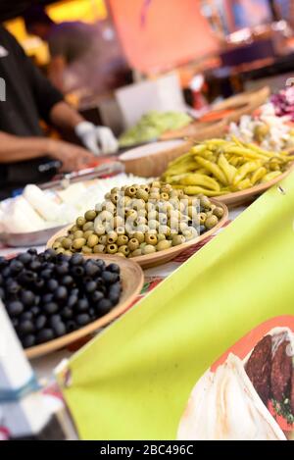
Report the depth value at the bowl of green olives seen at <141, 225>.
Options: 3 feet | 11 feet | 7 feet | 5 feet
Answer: 5 feet
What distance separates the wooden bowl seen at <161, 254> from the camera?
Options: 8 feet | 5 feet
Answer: 5 feet
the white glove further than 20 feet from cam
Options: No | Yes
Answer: No
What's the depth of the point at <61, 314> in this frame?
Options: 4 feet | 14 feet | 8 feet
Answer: 4 feet
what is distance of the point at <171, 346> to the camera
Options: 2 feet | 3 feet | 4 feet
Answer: 4 feet
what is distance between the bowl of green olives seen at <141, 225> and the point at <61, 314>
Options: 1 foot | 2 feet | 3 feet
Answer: 1 foot
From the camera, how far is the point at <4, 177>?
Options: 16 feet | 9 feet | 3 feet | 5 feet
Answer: 9 feet
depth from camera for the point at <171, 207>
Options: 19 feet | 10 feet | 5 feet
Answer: 5 feet
